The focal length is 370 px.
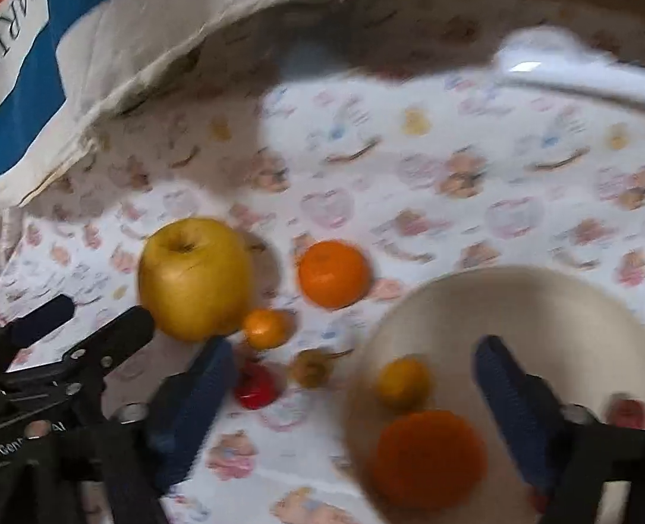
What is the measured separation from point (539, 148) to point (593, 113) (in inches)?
1.69

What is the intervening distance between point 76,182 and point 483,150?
390 mm

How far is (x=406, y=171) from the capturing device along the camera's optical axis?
0.740ft

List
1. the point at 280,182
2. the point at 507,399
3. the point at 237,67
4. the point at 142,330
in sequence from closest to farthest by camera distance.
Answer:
the point at 507,399 < the point at 142,330 < the point at 280,182 < the point at 237,67

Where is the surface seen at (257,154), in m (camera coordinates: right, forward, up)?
(-0.047, 0.247, 0.075)

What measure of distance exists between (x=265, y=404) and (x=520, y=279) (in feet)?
0.597

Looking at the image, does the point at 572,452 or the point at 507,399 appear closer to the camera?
the point at 572,452

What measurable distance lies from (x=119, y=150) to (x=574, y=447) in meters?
0.351

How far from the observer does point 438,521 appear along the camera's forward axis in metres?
0.135

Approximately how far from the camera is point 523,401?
7.7cm

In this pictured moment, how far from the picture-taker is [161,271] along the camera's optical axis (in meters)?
0.219

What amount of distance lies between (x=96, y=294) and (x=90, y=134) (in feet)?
0.773

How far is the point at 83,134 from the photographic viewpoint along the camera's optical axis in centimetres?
14.5

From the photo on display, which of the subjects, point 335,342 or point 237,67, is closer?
point 335,342

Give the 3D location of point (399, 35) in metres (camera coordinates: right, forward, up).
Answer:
(0.060, 0.256, 0.188)

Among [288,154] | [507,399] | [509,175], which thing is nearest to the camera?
[507,399]

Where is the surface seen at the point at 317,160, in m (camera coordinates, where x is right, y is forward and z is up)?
(-0.004, 0.238, 0.067)

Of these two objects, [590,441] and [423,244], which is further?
[423,244]

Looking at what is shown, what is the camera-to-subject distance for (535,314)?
0.684ft

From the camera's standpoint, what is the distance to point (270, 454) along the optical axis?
0.620ft

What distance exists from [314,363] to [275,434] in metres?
0.050

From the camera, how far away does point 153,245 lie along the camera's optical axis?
0.232 metres

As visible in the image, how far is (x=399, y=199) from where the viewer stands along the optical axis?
242 millimetres
